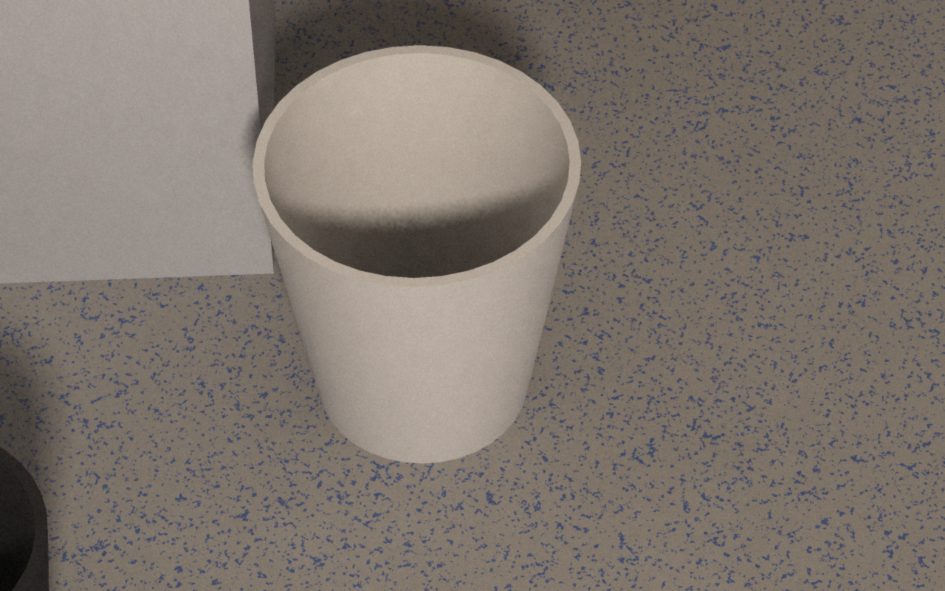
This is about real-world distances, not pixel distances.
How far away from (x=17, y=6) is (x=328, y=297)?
11.6 cm

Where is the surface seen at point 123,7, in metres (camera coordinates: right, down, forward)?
(-0.093, -0.077, 0.745)

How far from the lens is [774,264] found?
0.832 meters

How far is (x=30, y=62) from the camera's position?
75.9 cm

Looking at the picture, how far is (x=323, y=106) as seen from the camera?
0.759 metres

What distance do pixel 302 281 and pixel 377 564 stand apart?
8.7 centimetres

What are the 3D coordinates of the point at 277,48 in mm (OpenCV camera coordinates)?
(-63, -79, 892)

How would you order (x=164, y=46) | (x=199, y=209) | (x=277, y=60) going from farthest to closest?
(x=277, y=60) > (x=199, y=209) > (x=164, y=46)

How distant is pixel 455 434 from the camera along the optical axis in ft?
2.538

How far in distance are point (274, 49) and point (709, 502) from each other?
8.64 inches

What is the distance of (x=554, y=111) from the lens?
74.5cm

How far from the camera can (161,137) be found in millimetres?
784

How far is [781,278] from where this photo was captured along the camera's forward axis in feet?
2.718

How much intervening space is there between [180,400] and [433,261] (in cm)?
8.3

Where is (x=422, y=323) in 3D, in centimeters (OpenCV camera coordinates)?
(-1.3, 0.7, 72.1)

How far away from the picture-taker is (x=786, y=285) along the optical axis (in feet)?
2.712

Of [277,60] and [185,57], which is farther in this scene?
[277,60]

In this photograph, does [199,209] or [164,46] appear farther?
[199,209]

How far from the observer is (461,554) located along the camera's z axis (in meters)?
0.765

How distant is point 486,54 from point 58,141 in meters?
0.165

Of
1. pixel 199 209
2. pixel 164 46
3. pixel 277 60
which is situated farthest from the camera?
pixel 277 60
